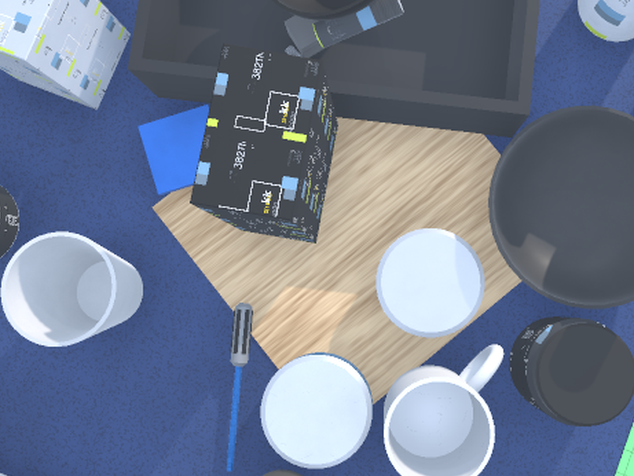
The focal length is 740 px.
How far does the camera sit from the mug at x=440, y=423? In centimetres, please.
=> ~58.5 cm
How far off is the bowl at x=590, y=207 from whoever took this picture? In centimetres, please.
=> ~59.0 cm
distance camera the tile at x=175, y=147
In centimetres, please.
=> ~62.2 cm
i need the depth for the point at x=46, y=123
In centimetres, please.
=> ~64.2 cm
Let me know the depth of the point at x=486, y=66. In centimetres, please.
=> ~61.1 cm
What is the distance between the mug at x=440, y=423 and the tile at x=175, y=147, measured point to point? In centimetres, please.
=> ~31.1 cm
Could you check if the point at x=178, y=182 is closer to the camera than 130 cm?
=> Yes
